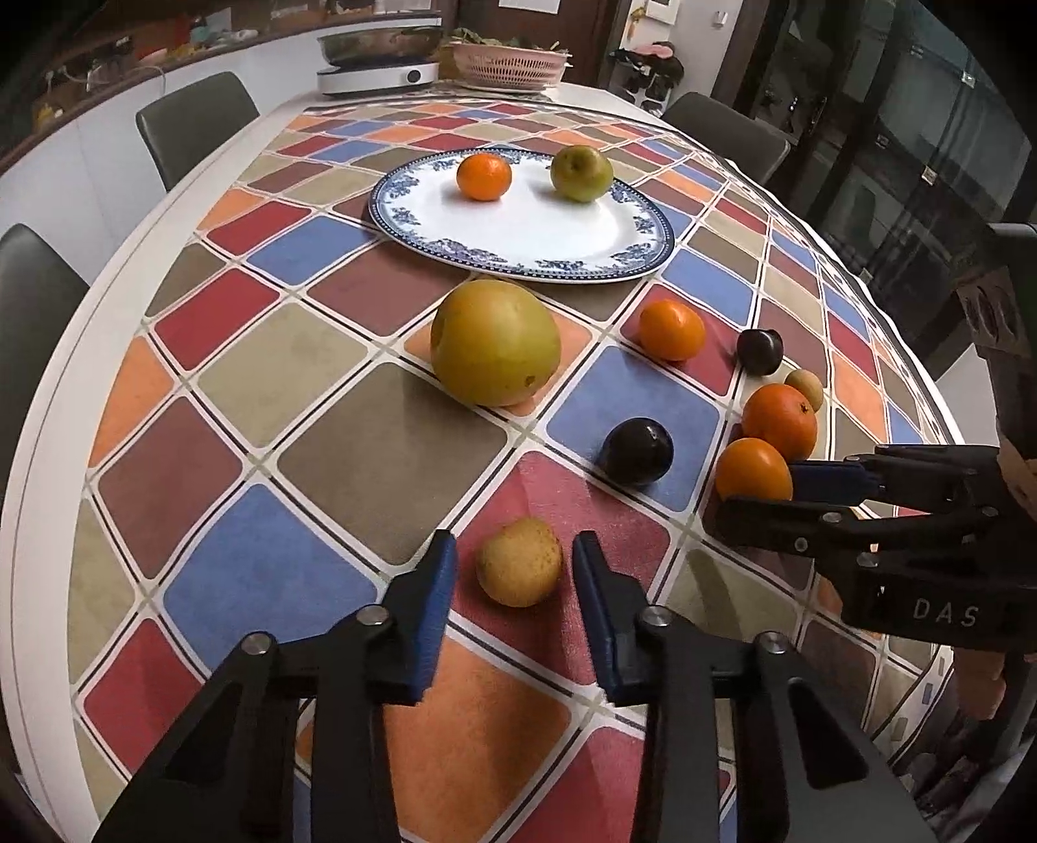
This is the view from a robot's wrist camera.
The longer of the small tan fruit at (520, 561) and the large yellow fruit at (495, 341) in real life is the large yellow fruit.
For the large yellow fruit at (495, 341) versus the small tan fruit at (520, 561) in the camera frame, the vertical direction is up.
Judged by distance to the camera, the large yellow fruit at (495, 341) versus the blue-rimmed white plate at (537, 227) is closer.
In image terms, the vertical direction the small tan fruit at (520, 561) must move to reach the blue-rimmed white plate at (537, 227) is up.
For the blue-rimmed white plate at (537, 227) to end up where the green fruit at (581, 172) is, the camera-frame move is 1 in to the right, 2 in up and 0 in forward.
